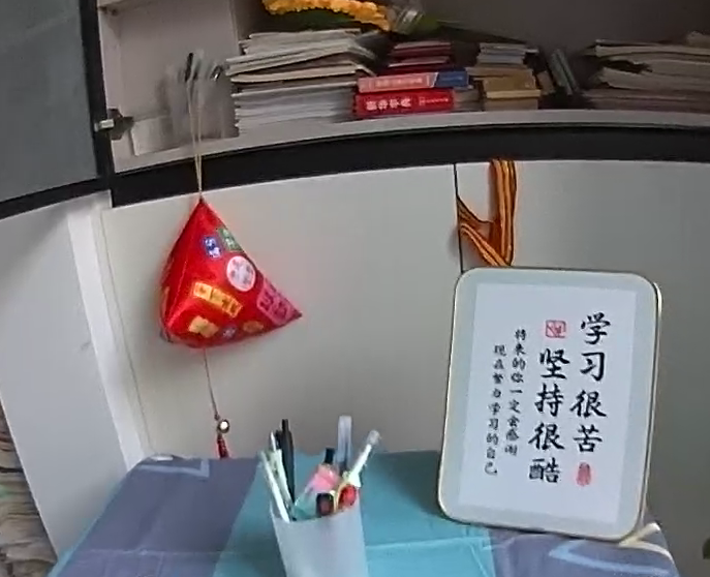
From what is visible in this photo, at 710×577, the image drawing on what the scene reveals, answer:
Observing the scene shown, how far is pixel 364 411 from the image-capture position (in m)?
0.932

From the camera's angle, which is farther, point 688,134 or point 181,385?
point 181,385

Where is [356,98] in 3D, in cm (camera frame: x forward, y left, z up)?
(85.5, 0.1, 26.3)

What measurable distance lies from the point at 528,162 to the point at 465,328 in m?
0.327

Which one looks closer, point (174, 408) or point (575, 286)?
point (575, 286)

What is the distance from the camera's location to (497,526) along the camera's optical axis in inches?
21.58

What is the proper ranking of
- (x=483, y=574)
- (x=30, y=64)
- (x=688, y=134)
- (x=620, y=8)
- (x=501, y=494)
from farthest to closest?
(x=620, y=8) > (x=30, y=64) > (x=688, y=134) > (x=501, y=494) > (x=483, y=574)

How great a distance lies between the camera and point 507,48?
3.174 ft

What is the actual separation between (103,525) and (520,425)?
0.451m

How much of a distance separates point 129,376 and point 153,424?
0.294ft

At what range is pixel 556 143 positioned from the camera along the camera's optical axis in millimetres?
819

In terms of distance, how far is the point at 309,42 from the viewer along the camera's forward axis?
0.899m

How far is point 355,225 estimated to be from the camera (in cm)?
86.9

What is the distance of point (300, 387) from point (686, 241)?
0.598 meters

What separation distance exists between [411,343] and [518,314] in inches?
13.08

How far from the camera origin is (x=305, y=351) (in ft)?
3.027

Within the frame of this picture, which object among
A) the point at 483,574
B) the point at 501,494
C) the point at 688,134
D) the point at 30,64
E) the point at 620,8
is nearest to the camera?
the point at 483,574

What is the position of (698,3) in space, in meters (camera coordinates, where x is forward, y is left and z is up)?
(0.972, -0.604, 0.558)

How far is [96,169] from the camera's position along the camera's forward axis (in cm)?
90.4

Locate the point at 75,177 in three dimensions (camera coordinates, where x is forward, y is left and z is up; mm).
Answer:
(880, 412, 179)

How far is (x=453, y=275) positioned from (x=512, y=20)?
0.524 metres

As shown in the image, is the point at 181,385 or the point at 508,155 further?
the point at 181,385

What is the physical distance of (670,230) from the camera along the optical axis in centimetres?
80.4
